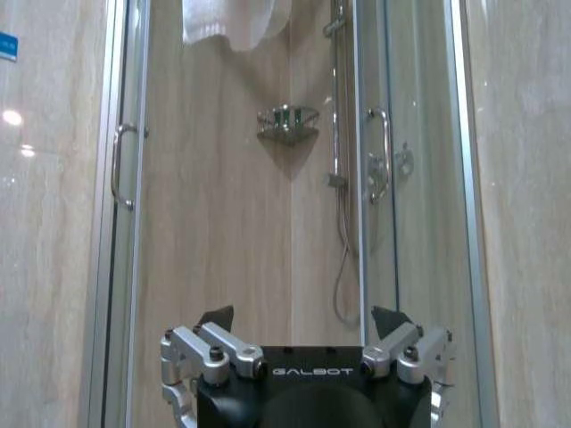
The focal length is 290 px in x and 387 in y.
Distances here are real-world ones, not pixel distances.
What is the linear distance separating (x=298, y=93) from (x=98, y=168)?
39.29 inches

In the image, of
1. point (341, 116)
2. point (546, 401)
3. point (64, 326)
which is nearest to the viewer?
point (546, 401)

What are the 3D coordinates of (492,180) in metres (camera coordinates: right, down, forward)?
(0.579, -0.079, 0.834)

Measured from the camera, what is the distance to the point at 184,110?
4.218 feet

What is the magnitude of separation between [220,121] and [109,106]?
46.3 cm

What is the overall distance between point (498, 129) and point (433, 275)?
0.37 m

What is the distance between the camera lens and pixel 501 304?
792 mm

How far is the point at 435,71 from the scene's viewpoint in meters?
0.98

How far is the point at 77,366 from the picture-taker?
0.97 metres

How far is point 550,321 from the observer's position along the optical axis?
28.15 inches

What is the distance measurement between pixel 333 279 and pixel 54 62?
47.96 inches

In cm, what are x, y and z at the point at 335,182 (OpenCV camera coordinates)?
(19.6, -11.2, 123.5)

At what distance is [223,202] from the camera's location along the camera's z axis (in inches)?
53.42

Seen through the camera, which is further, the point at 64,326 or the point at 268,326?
the point at 268,326

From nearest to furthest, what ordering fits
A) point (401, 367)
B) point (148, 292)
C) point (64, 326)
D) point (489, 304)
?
point (401, 367), point (489, 304), point (64, 326), point (148, 292)

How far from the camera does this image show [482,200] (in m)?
0.85

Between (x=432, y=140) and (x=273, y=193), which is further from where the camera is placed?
(x=273, y=193)

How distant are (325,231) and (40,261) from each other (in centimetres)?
106.5

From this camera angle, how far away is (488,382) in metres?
0.80

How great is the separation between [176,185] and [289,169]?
24.05 inches

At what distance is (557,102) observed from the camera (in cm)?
74.6

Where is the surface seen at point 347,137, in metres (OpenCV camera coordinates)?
(0.250, -0.259, 1.262)
